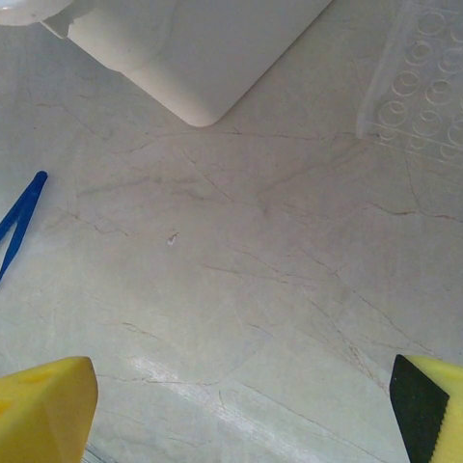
Query: Tell me the along-axis distance from the gripper's tips to the tweezers.
Result: 22.4 cm
Query: Relative to the hand, does the tweezers fall on the left or right?
Result: left
